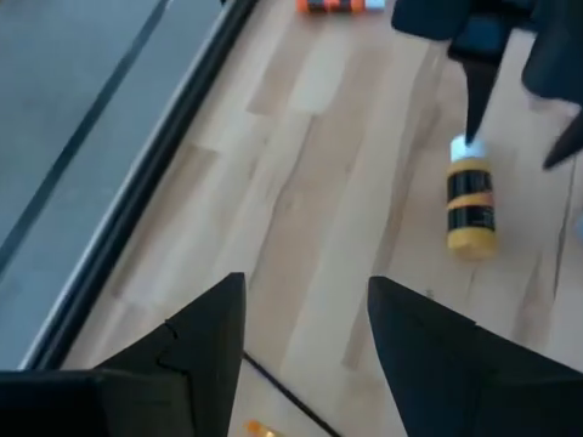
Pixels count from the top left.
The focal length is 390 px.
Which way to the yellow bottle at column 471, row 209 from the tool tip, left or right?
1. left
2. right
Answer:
2
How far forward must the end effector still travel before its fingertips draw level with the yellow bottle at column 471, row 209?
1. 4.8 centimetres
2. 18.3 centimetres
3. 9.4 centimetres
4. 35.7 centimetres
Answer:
2
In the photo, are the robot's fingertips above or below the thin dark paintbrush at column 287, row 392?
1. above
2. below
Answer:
1
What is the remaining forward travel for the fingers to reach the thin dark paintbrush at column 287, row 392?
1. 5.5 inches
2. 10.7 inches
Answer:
1
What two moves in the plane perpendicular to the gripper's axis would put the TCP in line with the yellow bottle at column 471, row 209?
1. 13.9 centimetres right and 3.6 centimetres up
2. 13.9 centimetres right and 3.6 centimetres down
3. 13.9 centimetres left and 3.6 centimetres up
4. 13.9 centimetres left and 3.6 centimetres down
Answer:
2
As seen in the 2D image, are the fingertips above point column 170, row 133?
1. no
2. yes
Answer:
1
